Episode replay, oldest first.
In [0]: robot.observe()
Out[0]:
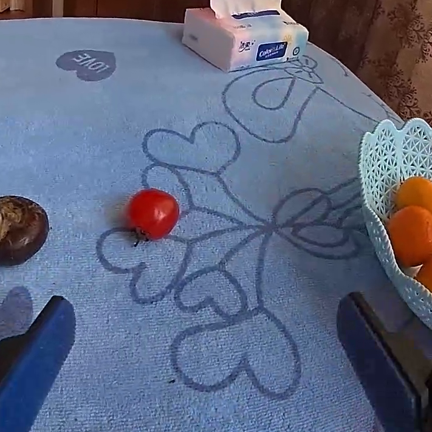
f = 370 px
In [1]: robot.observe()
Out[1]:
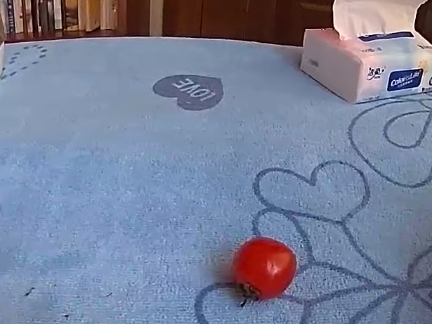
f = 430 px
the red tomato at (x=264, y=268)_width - 1.2 in
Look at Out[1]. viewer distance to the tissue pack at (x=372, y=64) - 14.3 in
